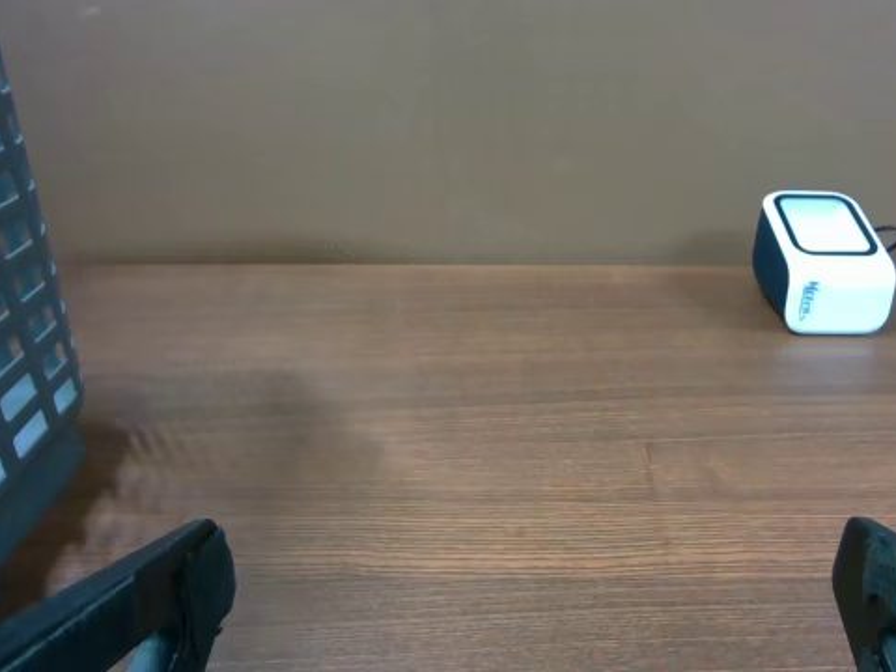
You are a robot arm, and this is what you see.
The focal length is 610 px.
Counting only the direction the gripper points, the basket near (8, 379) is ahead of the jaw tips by 178 millimeters.
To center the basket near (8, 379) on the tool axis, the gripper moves 252 millimeters to the left and 72 millimeters down.
